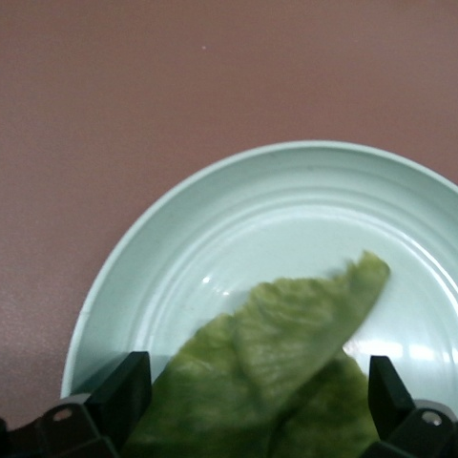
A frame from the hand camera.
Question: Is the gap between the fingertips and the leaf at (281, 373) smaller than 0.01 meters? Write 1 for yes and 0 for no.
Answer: 0

